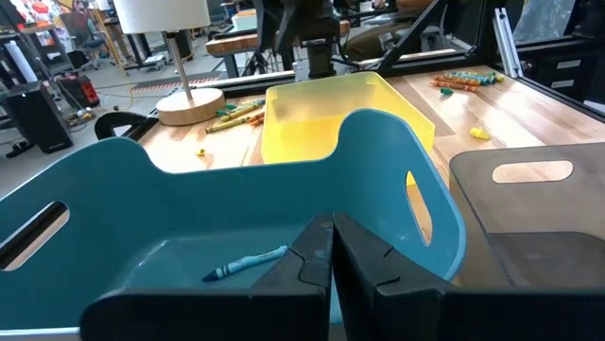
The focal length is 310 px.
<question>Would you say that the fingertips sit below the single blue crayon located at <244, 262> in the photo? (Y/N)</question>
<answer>N.</answer>
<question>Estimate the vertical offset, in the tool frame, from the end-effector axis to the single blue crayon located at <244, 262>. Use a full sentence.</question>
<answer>The gripper's vertical error to the single blue crayon located at <244, 262>, expressed in its own frame, is 0.119 m down.</answer>
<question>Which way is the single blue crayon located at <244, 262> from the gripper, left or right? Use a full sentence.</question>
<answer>In this image, the single blue crayon located at <244, 262> sits on the gripper's left.</answer>
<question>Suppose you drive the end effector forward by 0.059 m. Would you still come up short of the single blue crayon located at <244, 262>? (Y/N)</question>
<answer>Y</answer>
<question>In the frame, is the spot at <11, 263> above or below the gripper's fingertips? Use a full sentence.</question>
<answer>The spot at <11, 263> appears below the gripper's fingertips in the frame.</answer>
